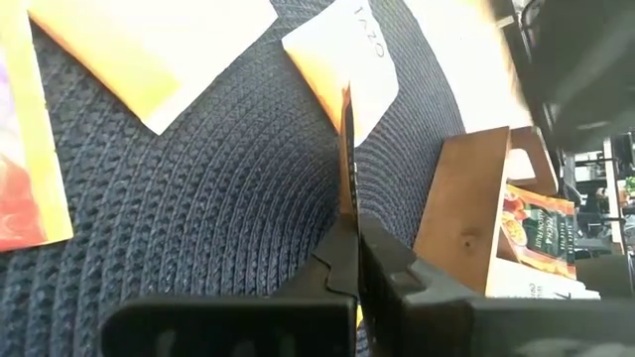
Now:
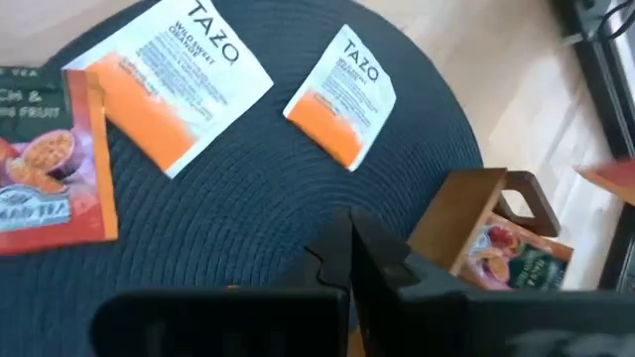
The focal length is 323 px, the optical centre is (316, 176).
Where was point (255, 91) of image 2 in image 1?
[255, 23]
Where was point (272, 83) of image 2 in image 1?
[276, 16]
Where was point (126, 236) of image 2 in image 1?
[86, 238]
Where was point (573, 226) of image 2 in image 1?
hidden
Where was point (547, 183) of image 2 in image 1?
hidden
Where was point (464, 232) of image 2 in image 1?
[487, 196]
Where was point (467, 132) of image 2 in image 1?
[450, 99]
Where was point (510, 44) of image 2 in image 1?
[467, 17]
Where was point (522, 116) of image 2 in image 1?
[482, 88]
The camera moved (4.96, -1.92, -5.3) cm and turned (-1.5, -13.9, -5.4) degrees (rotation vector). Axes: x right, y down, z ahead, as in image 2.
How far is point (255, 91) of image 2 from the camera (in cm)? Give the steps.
Same point in image 1: (255, 23)
Lens distortion: small
With the camera's turn undone = (255, 23) rotated by (1.5, 13.9, 5.4) degrees = (349, 13)
Disparity in x = 349 - 255 = 94 px
Pixels from centre = 349 - 316 = 33 px
Depth = (focal length · move right - pixels from centre · move ahead) / disparity = (323 · 4.96 - 33 · (-5.3)) / 94 = (1602.08 - (-174.9)) / 94 = 1776.98 / 94 = 18.9 cm
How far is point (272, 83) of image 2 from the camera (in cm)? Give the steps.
Same point in image 1: (276, 16)
Lens distortion: small
With the camera's turn undone = (276, 16) rotated by (1.5, 13.9, 5.4) degrees = (371, 5)
Disparity in x = 371 - 272 = 99 px
Pixels from centre = 371 - 316 = 55 px
Depth = (focal length · move right - pixels from centre · move ahead) / disparity = (323 · 4.96 - 55 · (-5.3)) / 99 = (1602.08 - (-291.5)) / 99 = 1893.58 / 99 = 19.1 cm
